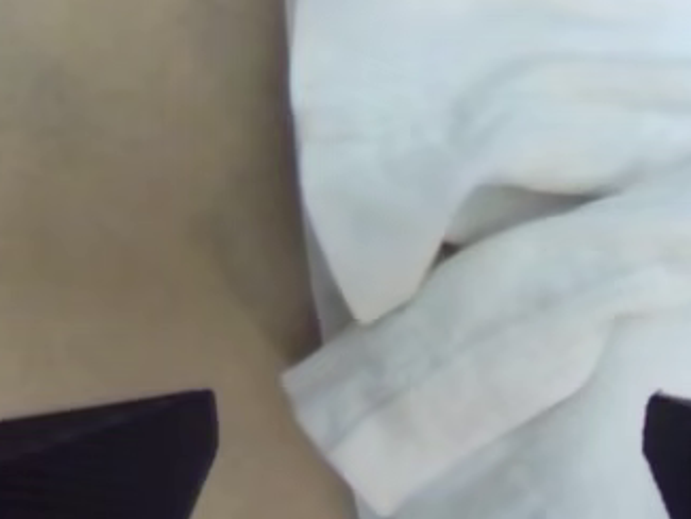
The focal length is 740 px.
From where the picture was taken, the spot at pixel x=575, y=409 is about 15 cm away.
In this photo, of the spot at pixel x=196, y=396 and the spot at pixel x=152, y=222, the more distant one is the spot at pixel x=152, y=222.
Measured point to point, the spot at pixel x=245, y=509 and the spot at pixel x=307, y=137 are 9 cm apart.
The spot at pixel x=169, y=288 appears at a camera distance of 16 cm.
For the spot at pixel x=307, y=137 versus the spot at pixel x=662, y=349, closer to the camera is the spot at pixel x=307, y=137.
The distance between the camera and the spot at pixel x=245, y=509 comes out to 16 cm.
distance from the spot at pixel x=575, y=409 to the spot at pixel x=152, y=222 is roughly 10 cm
